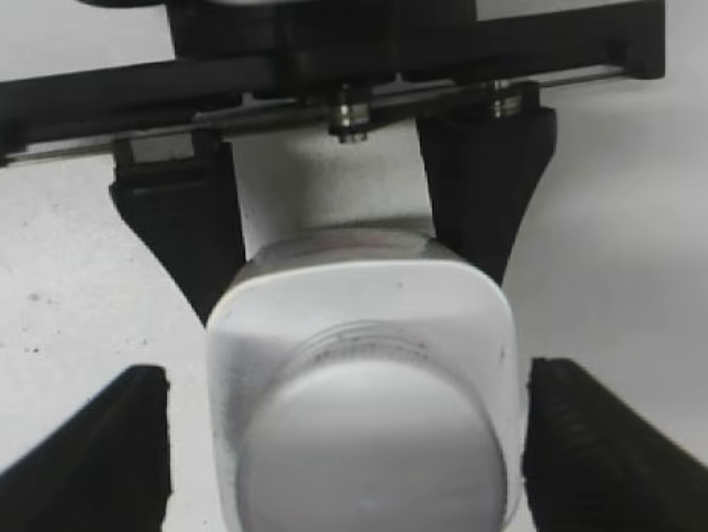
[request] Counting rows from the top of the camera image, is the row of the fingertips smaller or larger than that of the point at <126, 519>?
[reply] smaller
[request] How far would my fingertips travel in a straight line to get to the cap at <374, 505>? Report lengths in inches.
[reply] 0.8
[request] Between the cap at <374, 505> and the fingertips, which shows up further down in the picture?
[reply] the cap at <374, 505>
